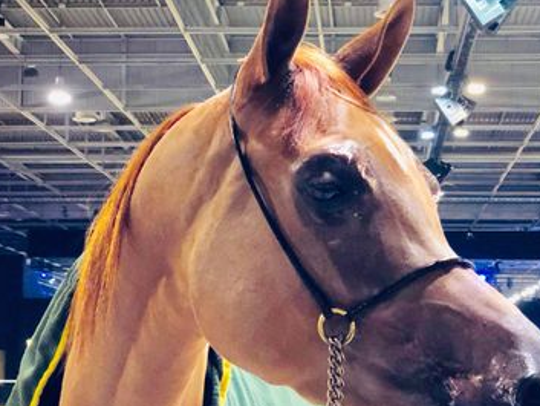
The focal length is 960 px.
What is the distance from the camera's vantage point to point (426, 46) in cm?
1133

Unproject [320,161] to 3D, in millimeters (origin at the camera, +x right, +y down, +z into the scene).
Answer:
(62, -50, 1174)

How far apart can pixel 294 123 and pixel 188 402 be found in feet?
1.67

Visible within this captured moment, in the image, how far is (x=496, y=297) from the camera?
1.09 meters

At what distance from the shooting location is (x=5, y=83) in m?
11.9

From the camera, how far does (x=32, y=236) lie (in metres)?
19.6

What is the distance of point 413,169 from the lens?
123cm

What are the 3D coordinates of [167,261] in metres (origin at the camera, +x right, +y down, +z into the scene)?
(-0.15, 0.09, 1.41)

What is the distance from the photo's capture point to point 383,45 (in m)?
1.41

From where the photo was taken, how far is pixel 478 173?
18056mm

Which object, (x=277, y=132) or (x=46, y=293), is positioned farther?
(x=46, y=293)

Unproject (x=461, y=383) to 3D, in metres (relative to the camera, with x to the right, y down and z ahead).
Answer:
(0.21, 0.20, 1.04)

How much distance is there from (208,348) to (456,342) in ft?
2.10

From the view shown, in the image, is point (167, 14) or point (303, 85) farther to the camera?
point (167, 14)

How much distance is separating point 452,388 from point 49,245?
18987 mm

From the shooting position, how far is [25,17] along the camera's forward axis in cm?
1067

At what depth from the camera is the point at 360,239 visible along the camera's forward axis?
114 cm

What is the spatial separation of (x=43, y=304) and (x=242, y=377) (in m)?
23.4

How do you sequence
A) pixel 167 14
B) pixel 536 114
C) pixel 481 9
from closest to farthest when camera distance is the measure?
pixel 481 9, pixel 167 14, pixel 536 114

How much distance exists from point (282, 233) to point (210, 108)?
308mm

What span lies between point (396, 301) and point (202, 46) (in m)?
9.91

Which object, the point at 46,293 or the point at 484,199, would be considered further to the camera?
the point at 46,293

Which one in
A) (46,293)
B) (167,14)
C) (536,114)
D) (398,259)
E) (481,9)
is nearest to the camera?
(398,259)
